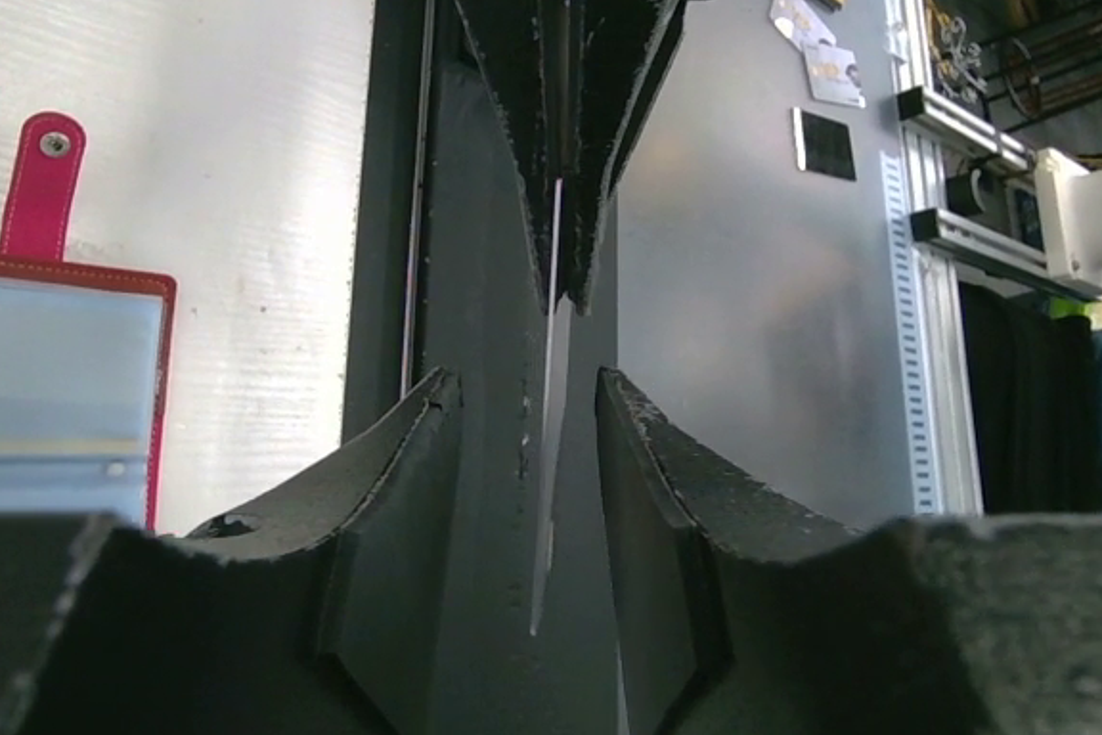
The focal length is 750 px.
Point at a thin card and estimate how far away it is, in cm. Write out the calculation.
Position in the image: (833, 73)
Opposite edges: (828, 46), (839, 104)
Span in pixels = √((839 − 828)² + (104 − 46)²) = 59 px
Physical span ≈ 5.6 cm
Distance = focal length × physical span ÷ span in pixels = 750 × 5.6 ÷ 59 = 71.2 cm
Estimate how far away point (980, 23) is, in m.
3.431
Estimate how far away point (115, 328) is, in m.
0.294
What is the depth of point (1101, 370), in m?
0.945
